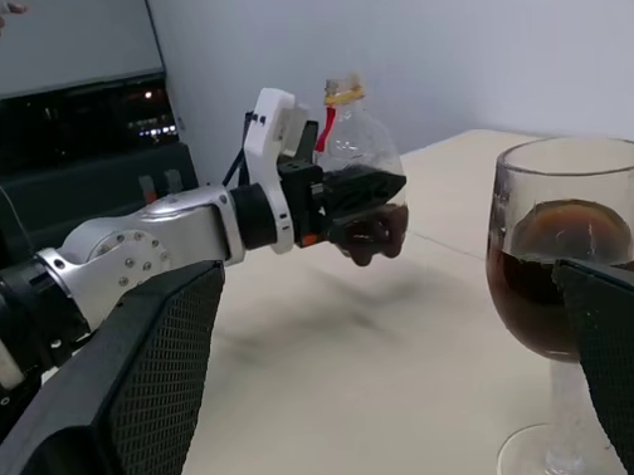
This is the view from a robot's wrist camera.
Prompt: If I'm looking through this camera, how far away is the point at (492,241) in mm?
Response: 217

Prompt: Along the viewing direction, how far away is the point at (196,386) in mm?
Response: 86

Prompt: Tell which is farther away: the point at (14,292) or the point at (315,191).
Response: point at (315,191)

